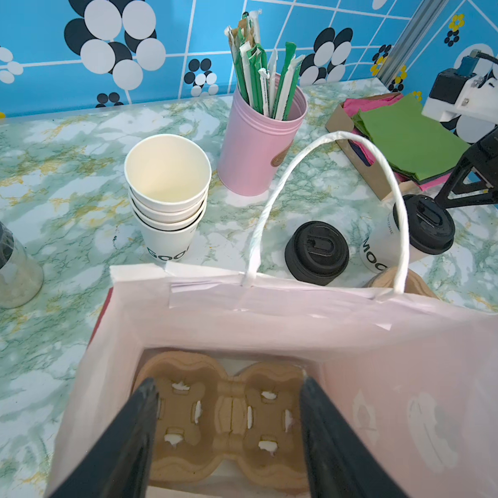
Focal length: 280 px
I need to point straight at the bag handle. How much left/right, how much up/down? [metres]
0.086 metres to the right; 0.006 metres up

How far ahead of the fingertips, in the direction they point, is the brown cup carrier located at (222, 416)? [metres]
0.120 metres

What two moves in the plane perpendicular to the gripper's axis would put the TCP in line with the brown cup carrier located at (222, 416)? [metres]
0.002 metres to the left; 0.208 metres down

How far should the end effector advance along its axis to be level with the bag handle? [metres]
0.050 metres

